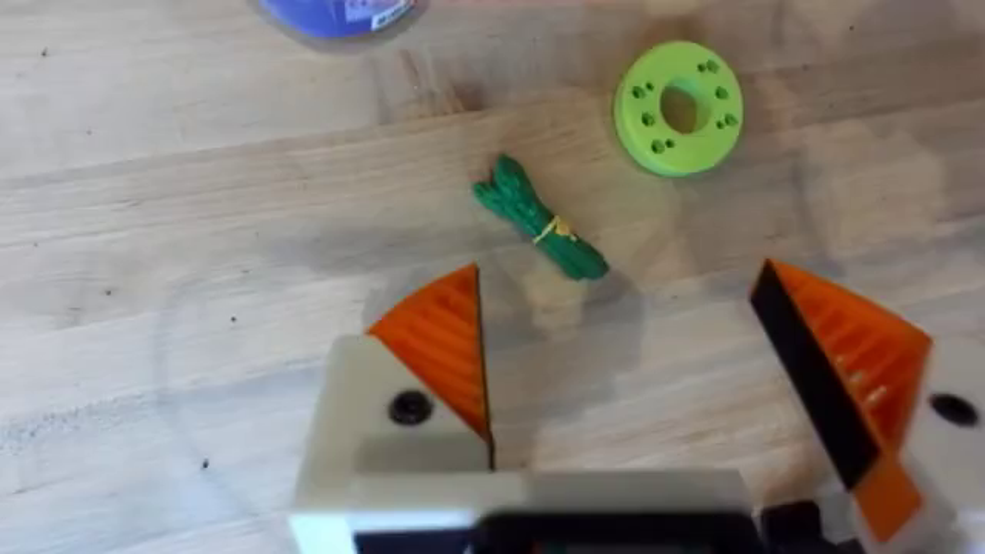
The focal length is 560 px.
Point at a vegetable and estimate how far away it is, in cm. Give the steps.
Pixel: (539, 226)
Opposite edges: (489, 173), (596, 279)
Apparent span = √((596 - 489)² + (279 - 173)²) = 151 px
Actual span ≈ 10.1 cm
Distance = focal length × actual span / apparent span = 560 × 10.1 / 151 = 37.5 cm
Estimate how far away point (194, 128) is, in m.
0.359
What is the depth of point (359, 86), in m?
0.380
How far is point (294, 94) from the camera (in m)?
0.372
